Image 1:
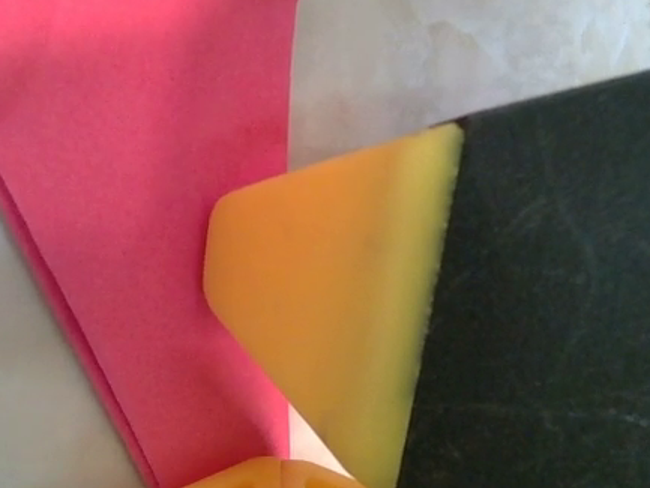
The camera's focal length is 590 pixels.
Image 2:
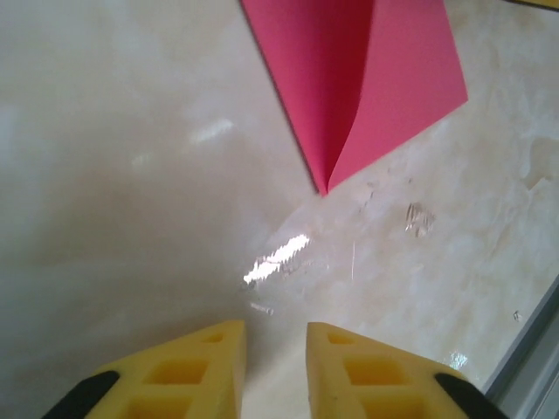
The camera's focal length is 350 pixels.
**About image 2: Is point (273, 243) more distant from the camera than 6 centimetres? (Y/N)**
Y

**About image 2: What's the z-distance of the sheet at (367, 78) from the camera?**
12.2 centimetres, roughly.

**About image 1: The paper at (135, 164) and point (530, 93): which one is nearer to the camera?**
That would be the paper at (135, 164).

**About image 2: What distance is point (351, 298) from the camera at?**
Estimated at 12.4 centimetres.

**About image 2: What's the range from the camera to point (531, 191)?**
I'd say 19.0 centimetres.

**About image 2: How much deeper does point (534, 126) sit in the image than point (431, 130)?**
The gap is 4.6 centimetres.

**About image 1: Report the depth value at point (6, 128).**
Roughly 6.4 centimetres from the viewpoint.

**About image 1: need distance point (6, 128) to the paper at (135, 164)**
Roughly 1.7 centimetres.

